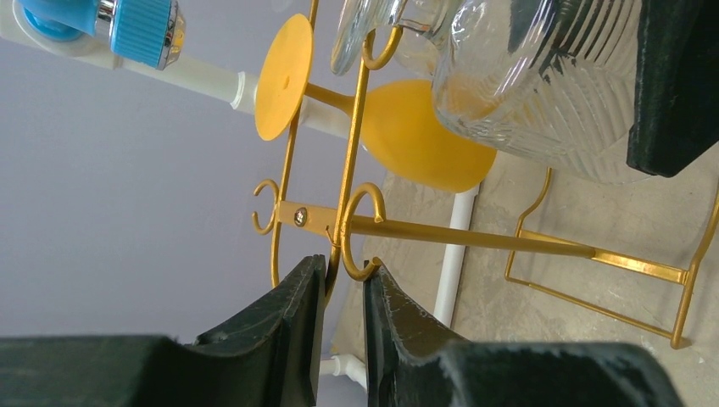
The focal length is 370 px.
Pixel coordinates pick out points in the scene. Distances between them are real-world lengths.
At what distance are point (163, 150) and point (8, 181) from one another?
0.544 ft

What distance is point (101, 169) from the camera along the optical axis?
46.1cm

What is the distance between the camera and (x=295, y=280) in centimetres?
11.2

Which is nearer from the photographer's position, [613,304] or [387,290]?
[387,290]

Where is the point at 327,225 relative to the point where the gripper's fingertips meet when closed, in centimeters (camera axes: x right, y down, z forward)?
(-0.8, -1.6, 0.6)

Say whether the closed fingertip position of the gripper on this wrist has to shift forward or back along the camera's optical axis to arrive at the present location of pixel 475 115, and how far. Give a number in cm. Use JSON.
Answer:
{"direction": "back", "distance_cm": 3.5}

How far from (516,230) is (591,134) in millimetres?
351

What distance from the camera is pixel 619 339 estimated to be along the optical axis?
1.123 feet

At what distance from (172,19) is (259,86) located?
64 millimetres

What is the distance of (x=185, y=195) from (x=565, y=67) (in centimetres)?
52.5

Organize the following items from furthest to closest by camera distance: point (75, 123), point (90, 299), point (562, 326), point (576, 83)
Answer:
1. point (90, 299)
2. point (75, 123)
3. point (562, 326)
4. point (576, 83)

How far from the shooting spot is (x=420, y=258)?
1.874ft

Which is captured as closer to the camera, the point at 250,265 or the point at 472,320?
the point at 472,320

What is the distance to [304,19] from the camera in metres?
0.201

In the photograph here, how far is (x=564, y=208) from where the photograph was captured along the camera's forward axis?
0.400 meters

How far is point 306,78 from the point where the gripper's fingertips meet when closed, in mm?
102

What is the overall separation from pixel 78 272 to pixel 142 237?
89 millimetres

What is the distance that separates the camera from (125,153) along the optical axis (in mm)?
468

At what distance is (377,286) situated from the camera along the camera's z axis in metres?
0.107

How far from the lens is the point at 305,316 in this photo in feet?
0.280

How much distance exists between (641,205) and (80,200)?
638mm

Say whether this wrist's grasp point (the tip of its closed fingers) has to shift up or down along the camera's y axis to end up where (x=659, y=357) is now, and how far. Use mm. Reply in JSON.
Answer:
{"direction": "down", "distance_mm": 108}

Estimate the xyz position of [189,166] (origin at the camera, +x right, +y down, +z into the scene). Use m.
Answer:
(-0.247, -0.056, 0.509)

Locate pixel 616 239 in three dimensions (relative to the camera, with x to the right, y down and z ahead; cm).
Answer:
(24.7, 3.2, 35.4)

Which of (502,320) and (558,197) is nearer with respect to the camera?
(558,197)

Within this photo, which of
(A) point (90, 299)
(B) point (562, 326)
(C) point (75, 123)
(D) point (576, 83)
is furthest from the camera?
(A) point (90, 299)

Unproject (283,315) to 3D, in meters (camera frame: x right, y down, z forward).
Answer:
(-0.019, 0.025, 0.085)
